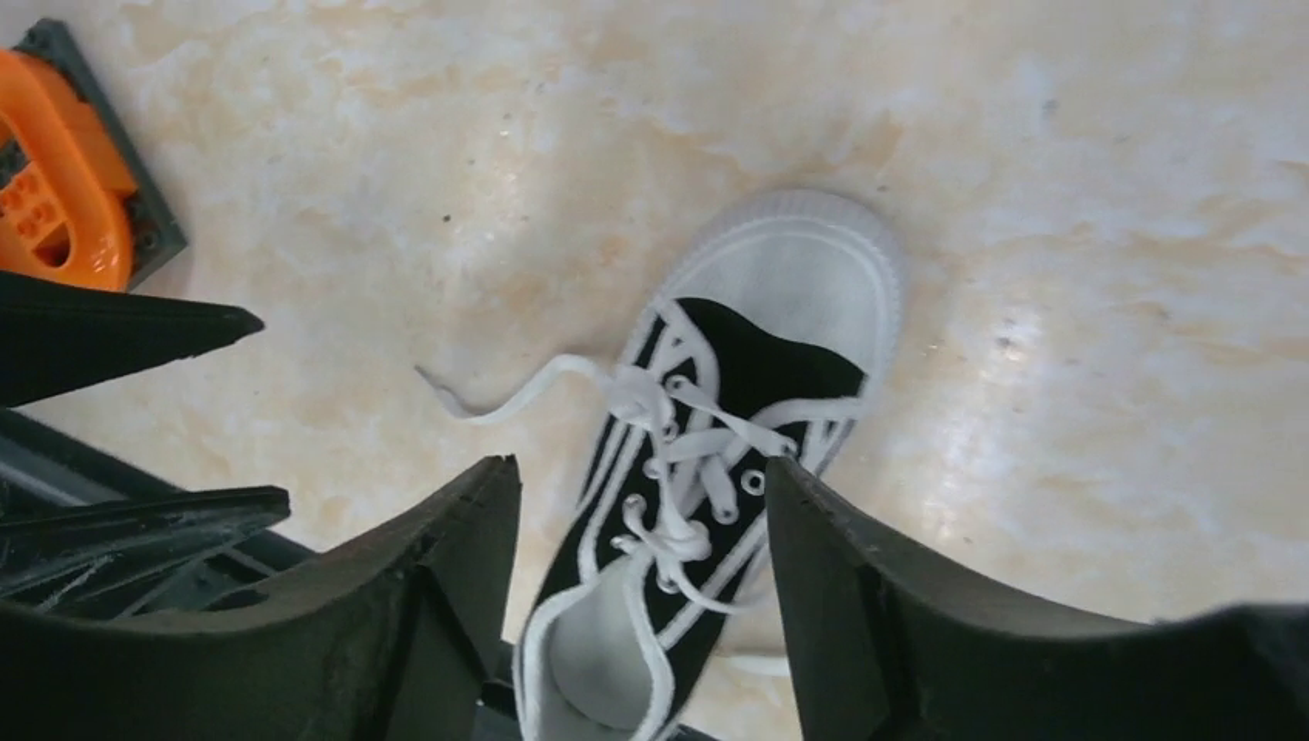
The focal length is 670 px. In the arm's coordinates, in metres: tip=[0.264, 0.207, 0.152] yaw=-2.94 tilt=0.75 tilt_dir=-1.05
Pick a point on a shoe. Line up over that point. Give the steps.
Shoe: at (743, 378)
Going straight down, the gripper lands at: (714, 393)
Gap right in the picture ≈ 0.009 m
Gap up in the picture ≈ 0.005 m
Picture right, in the arm's axes = (cos(yaw), sin(yaw)) = (cos(-2.94), sin(-2.94)) = (-0.980, -0.200)
Picture up, in the arm's axes = (-sin(yaw), cos(yaw)) = (0.200, -0.980)
Move = gap right × picture right + gap up × picture up = 0.009 × (-0.980, -0.200) + 0.005 × (0.200, -0.980) = (-0.008, -0.007) m
New position = tip + move = (0.264, 0.207) + (-0.008, -0.007) = (0.256, 0.200) m
Distance to move = √((-0.008)² + (-0.007)²) = 0.011 m
Lined up before moving (within 0.02 m)? 0.011 < 0.02, so yes
